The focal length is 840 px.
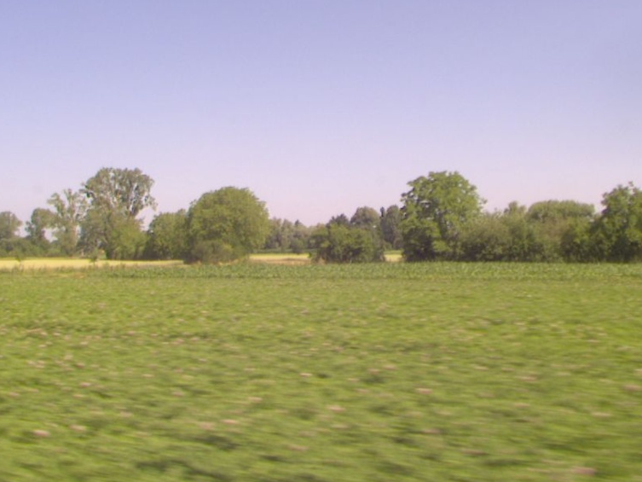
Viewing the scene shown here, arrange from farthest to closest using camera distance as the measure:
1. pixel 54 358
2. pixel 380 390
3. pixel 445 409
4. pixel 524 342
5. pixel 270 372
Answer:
1. pixel 524 342
2. pixel 54 358
3. pixel 270 372
4. pixel 380 390
5. pixel 445 409

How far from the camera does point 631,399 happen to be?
372 inches

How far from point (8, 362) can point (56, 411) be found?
187 inches

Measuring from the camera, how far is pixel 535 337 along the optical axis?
64.3ft

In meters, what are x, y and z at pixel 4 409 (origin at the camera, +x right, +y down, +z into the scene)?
(-3.38, 1.73, 8.86)

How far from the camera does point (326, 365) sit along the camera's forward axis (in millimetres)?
13179

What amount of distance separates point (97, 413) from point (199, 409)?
159 centimetres

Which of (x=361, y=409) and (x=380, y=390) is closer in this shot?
(x=361, y=409)

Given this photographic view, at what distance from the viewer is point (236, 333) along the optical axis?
65.1 feet

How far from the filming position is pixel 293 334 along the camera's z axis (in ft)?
64.3

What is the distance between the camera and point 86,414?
27.1 ft

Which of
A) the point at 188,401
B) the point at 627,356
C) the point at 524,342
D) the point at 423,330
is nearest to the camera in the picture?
the point at 188,401

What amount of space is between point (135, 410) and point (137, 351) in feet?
19.3

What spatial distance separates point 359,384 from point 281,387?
1.02 m

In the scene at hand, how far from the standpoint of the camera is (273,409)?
977 cm

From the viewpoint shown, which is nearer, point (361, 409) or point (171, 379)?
point (361, 409)

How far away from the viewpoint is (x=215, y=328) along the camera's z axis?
2145cm

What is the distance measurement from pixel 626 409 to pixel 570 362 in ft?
16.6

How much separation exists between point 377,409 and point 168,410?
2303mm

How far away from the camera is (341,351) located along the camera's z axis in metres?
16.2

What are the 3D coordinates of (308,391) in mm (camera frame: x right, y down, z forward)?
(-163, 1777, 10251)

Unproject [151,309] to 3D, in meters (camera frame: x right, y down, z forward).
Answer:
(-5.75, 2.23, 28.16)

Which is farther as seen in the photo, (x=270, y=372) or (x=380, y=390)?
(x=270, y=372)
